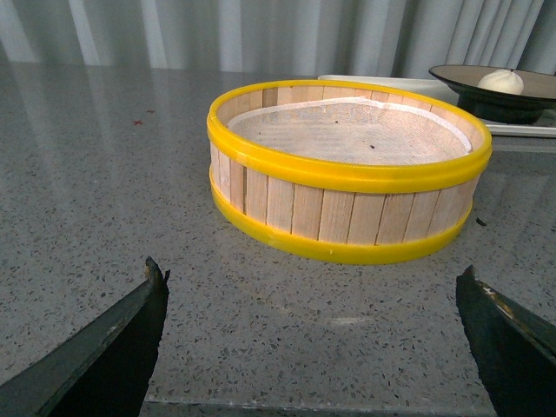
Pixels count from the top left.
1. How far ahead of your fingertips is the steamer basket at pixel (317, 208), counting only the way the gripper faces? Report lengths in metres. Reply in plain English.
Around 0.104 meters to go.
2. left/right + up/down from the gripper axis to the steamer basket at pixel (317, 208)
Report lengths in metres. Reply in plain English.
You'd move 0.015 meters right and 0.032 meters down.
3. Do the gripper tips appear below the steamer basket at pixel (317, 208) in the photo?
Yes.
